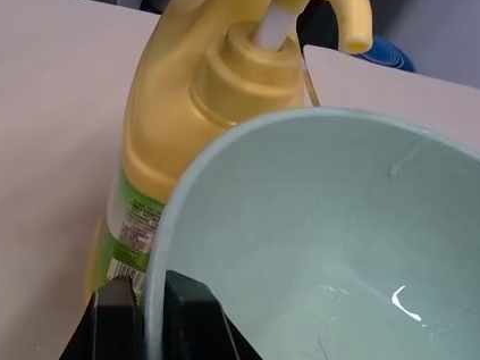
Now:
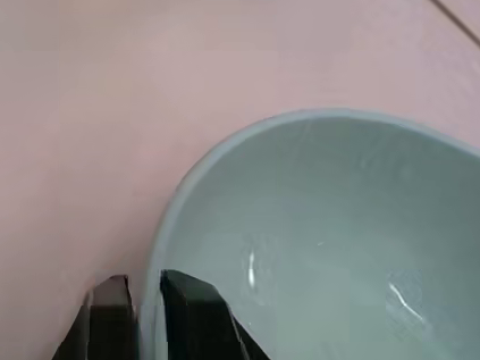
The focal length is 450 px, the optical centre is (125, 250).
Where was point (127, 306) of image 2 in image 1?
on the gripper
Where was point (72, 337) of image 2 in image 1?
on the gripper
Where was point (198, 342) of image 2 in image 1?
on the gripper
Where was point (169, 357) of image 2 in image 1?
on the gripper
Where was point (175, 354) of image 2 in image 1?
on the gripper
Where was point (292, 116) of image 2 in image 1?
moved
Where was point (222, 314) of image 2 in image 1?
on the gripper
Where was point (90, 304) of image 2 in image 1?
on the gripper
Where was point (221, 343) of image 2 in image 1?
on the gripper
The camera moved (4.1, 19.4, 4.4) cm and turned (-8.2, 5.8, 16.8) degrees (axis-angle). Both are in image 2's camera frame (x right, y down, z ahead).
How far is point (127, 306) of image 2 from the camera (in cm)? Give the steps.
Match in image 1: it moves with the camera, so can't triangulate
Depth by eye: about 7.3 cm
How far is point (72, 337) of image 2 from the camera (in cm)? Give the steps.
Match in image 1: it moves with the camera, so can't triangulate
Depth by eye: about 6.9 cm
